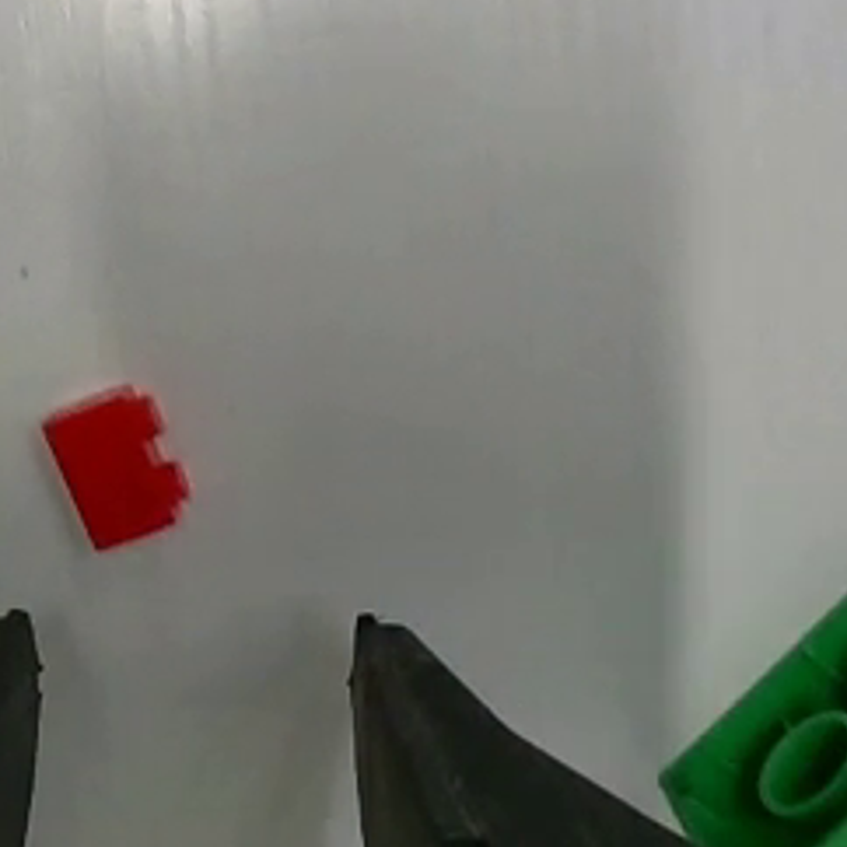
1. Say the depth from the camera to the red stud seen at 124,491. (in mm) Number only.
152
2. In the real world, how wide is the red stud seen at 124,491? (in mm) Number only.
11
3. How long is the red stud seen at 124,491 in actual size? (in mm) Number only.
16
